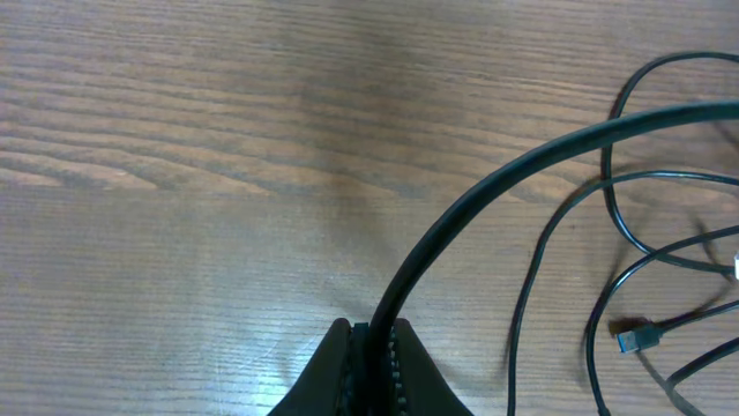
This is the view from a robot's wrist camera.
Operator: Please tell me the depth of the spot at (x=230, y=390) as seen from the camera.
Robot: Roughly 23.5 cm.
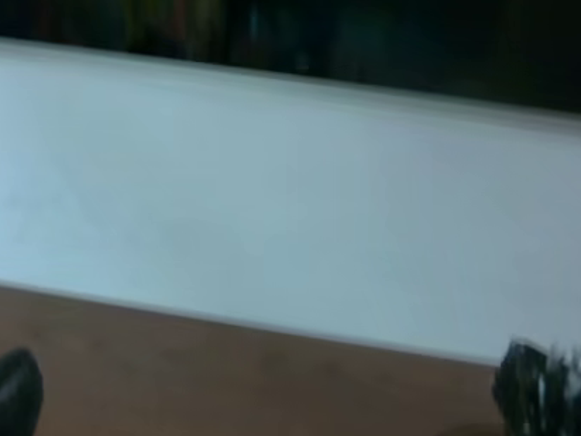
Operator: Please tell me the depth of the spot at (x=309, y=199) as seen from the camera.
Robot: Roughly 66.1 cm.
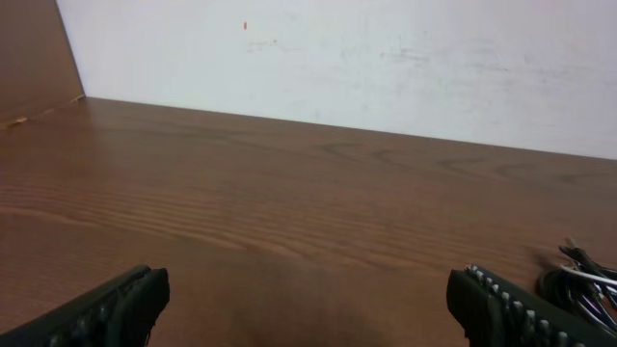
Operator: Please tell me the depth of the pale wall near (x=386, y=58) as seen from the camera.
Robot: Roughly 54.7 cm.
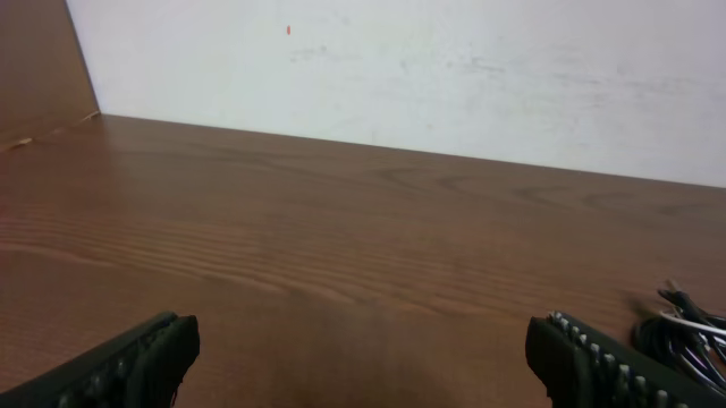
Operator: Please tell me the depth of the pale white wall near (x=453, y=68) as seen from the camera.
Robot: Roughly 54.7 cm.
